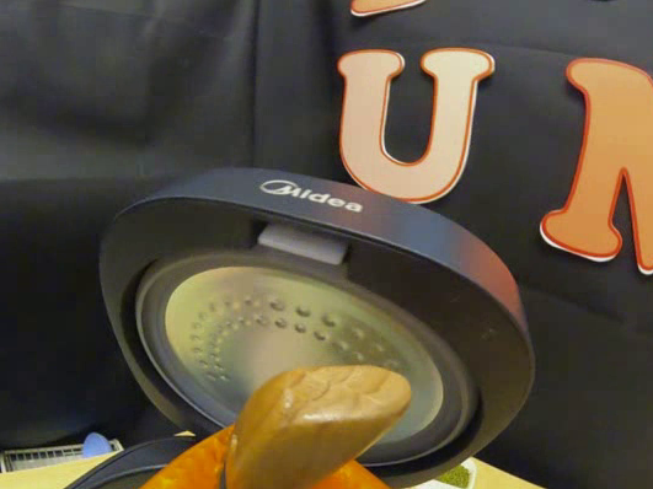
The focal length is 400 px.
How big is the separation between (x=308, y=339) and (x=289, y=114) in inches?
29.33

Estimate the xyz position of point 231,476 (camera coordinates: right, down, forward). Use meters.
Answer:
(-0.022, 0.069, 0.084)

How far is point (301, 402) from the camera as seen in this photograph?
8.0 cm

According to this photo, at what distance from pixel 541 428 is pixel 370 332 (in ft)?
1.824

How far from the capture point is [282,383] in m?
0.086

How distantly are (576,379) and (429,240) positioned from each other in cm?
54.3

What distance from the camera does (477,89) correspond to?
21.14 inches

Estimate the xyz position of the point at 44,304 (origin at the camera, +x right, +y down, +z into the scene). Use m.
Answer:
(-0.568, 0.140, 0.643)

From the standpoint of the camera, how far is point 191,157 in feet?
2.596

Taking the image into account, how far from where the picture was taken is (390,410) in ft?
0.266

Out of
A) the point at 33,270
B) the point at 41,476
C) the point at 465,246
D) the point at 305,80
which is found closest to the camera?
the point at 465,246

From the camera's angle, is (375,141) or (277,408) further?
(375,141)

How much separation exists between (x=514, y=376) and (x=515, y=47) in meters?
0.587

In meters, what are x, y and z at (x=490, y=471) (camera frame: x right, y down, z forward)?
(0.280, 0.397, 0.489)

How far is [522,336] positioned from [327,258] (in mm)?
61

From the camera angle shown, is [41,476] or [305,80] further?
[305,80]

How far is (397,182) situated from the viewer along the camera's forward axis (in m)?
0.655

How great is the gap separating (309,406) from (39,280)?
2.574 feet

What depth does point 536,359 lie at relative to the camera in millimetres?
504

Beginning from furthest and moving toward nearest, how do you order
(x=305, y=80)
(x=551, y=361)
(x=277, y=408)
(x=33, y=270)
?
(x=305, y=80)
(x=33, y=270)
(x=551, y=361)
(x=277, y=408)

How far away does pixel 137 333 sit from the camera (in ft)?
0.568

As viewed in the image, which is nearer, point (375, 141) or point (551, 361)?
point (551, 361)

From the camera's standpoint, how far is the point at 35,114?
21.21 inches
